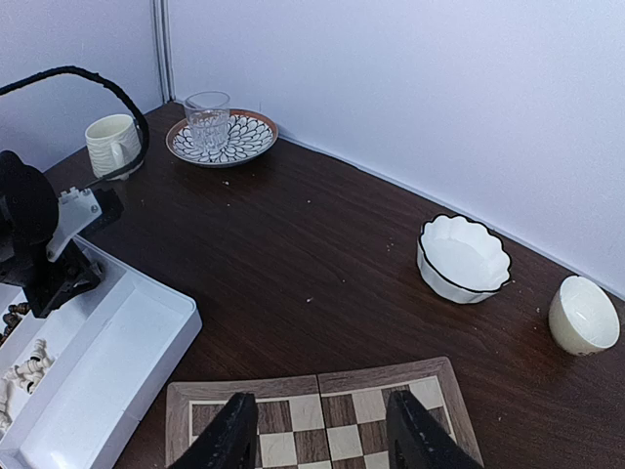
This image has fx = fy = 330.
Estimate how far from the lens the surface at (223, 327) is. I need it in cm. Number only. -> 34.6
Which sits further from the lens, the surface at (151, 246) or the surface at (108, 61)? -> surface at (108, 61)
What is the depth value of the surface at (468, 125) in cm? Number only. -> 47.4
How far back from the lens is the surface at (507, 163) in cm? Number only. -> 47.1
depth from camera for the surface at (438, 321)
I need it in cm. Number only. -> 37.9
